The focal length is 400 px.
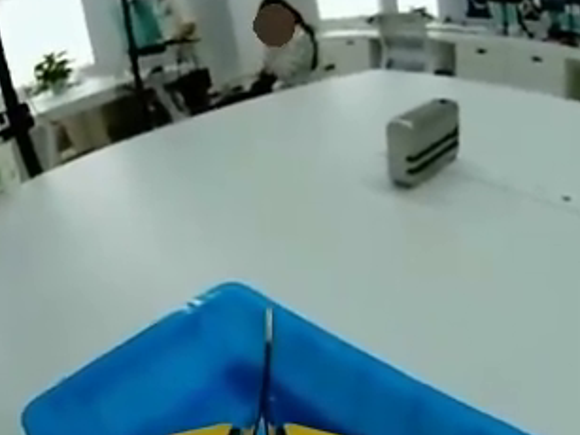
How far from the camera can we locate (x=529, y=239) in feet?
0.936

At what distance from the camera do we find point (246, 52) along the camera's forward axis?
389.4cm

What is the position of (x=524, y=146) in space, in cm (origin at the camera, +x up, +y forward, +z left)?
(9.7, 46.8, -31.8)

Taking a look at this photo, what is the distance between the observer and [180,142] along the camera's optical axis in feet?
2.050

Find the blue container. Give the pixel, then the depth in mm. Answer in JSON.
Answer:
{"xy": [97, 413], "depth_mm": 146}

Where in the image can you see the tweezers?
[265,375]

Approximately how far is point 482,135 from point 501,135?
0.030m

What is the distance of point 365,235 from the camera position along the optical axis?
1.043ft

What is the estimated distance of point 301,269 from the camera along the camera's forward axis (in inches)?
11.30

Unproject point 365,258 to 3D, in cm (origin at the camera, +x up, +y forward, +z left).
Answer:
(-3.0, 29.2, -5.6)

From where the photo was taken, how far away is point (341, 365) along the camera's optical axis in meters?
0.150

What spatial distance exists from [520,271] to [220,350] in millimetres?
215

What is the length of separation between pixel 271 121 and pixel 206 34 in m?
4.046

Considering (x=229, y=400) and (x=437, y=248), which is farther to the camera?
(x=437, y=248)

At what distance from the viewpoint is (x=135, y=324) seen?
24.7 cm

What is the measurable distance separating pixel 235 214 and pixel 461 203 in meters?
0.215

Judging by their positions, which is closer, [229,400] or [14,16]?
[229,400]

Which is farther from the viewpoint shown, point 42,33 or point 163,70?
point 42,33

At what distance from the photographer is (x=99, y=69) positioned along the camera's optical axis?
3.696 metres
